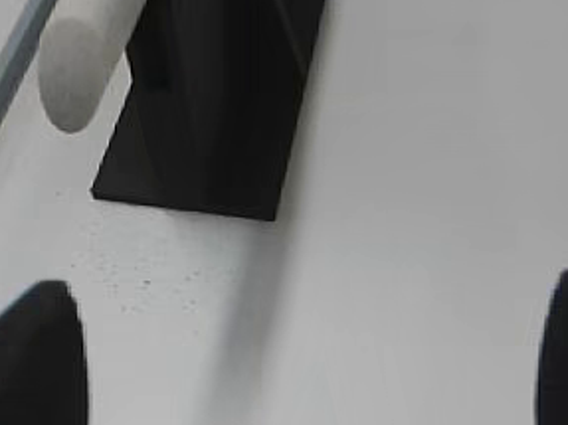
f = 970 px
Prompt: Which is farther away in this picture, point (285, 78) or point (198, 333)?
A. point (198, 333)
B. point (285, 78)
Response: B.

Prompt: Which is farther away in this picture, point (458, 103) or point (254, 418)?
A. point (458, 103)
B. point (254, 418)
Response: A.

Prompt: Which is farther away in this picture, point (236, 370) or point (113, 62)?
A. point (236, 370)
B. point (113, 62)
Response: A.

Prompt: Not the pixel distance, the real one: how far is point (34, 414) from point (458, 103)?
A. 3.8 inches
B. 7.2 inches
C. 2.0 inches
D. 13.9 inches
Response: D.

Prompt: How far is point (34, 414) from where the picture was taken?
A. 4.0 inches
B. 2.6 inches
Response: A.

